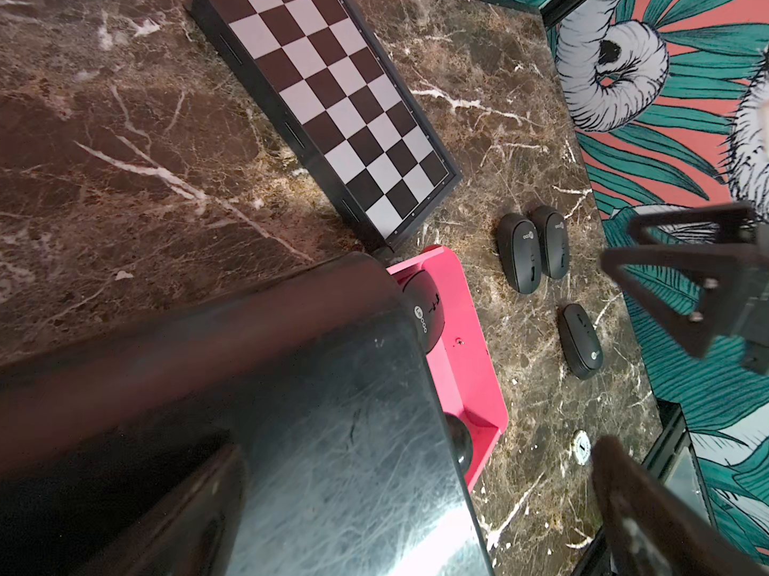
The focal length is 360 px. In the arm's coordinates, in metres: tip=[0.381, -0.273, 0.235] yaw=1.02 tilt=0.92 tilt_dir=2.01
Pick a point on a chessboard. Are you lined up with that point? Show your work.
Chessboard: at (307, 43)
Going straight down, the gripper lands at: (363, 441)
Gap right in the picture: about 0.010 m (measured in the arm's xy plane; from this camera angle, the point appears left of the landing spot)
Gap up in the picture: about 0.269 m
Picture right, in the arm's axes = (cos(yaw), sin(yaw)) = (cos(1.02), sin(1.02)) = (0.523, 0.852)
Picture up, in the arm's axes = (-sin(yaw), cos(yaw)) = (-0.852, 0.523)
Move = gap right * picture right + gap up * picture up = 0.010 * (0.523, 0.852) + 0.269 * (-0.852, 0.523) = (-0.224, 0.149) m
Goal = tip + move = (0.381, -0.273) + (-0.224, 0.149) = (0.157, -0.124) m
Length of the move = sqrt((-0.224)^2 + 0.149^2) = 0.269 m
Lined up (within 0.02 m)? 0.269 >= 0.02, so no
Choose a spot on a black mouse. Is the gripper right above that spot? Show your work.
Black mouse: at (517, 232)
Going straight down, the gripper lands at: (363, 441)
Gap right in the picture: about 0.278 m
Gap up in the picture: about 0.166 m
Picture right, in the arm's axes = (cos(yaw), sin(yaw)) = (cos(1.02), sin(1.02)) = (0.523, 0.852)
Picture up, in the arm's axes = (-sin(yaw), cos(yaw)) = (-0.852, 0.523)
Move = gap right * picture right + gap up * picture up = 0.278 * (0.523, 0.852) + 0.166 * (-0.852, 0.523) = (0.004, 0.324) m
Goal = tip + move = (0.381, -0.273) + (0.004, 0.324) = (0.385, 0.051) m
Length of the move = sqrt(0.004^2 + 0.324^2) = 0.324 m
Lined up (within 0.02 m)? 0.324 >= 0.02, so no
